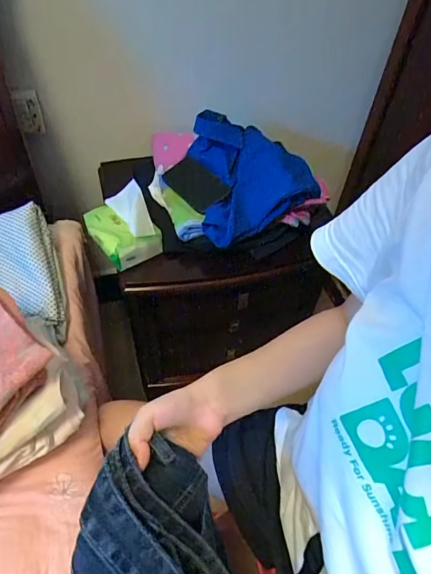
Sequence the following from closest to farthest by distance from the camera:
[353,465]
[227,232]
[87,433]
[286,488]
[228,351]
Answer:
[353,465]
[286,488]
[87,433]
[227,232]
[228,351]

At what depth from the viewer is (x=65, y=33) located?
58.3 centimetres

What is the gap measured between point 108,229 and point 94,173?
0.354 meters

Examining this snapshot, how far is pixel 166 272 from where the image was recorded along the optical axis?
78.3 centimetres

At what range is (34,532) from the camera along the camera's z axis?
533 millimetres

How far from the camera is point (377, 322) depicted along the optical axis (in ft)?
0.941

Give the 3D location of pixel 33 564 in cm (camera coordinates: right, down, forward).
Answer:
(-22.8, 34.9, 51.3)

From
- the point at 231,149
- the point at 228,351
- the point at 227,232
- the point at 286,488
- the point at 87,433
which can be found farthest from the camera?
the point at 228,351

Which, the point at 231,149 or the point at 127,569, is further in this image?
the point at 231,149

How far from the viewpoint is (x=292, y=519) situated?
0.466 meters

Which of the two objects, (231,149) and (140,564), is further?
(231,149)

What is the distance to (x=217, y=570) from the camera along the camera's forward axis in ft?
1.085

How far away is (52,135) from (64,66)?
0.253 metres

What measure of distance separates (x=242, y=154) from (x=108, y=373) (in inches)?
21.36

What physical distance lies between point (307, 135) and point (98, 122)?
21.16 inches

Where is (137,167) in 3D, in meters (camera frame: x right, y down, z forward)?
(-0.198, -0.302, 1.055)

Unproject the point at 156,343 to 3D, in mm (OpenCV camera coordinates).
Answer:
(-129, 124, 908)

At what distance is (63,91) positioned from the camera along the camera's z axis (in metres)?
0.772

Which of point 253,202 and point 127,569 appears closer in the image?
point 127,569

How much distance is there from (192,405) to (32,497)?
1.091ft

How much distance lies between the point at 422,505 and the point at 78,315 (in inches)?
25.42

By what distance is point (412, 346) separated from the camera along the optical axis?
0.261 meters

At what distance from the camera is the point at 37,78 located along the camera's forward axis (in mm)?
720
